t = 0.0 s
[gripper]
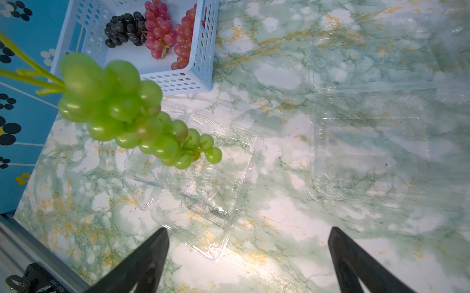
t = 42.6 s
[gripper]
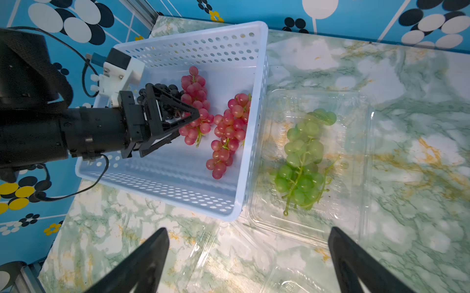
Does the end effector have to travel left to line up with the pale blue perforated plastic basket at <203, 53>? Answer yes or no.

yes

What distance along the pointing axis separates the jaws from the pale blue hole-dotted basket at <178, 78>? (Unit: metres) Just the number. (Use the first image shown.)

0.225

